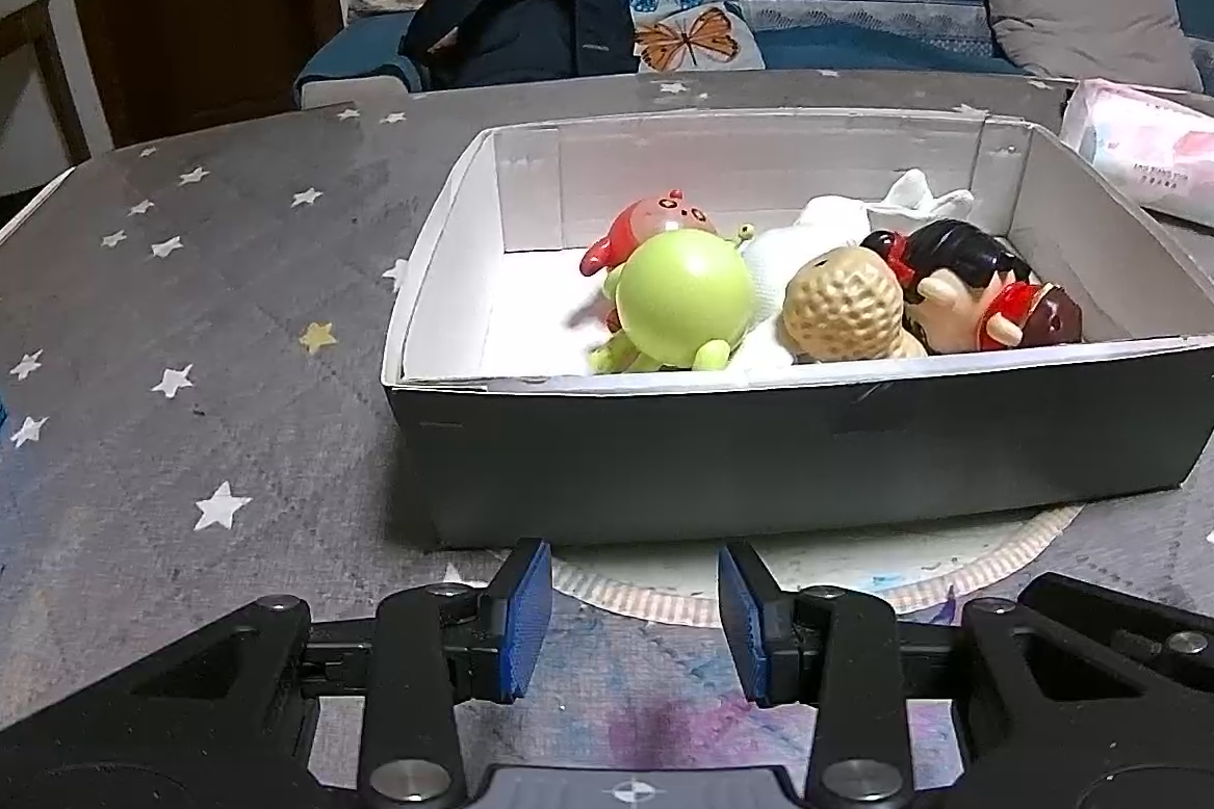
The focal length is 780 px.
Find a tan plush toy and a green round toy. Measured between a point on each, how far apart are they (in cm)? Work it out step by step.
Tan plush toy: pixel (842, 309), depth ≈ 23.9 cm
Green round toy: pixel (680, 294), depth ≈ 25.2 cm
Difference in the image plane ≈ 5.1 cm
Depth difference = 25.2 − 23.9 = 1.3 cm
Distance = √(difference in the image plane² + depth difference²) = √(5.1² + 1.3²) = 5.3 cm
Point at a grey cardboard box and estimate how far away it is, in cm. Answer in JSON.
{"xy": [553, 454], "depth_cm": 20.9}
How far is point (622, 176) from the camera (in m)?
0.35
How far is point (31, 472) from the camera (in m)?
0.27
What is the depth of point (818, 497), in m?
0.23
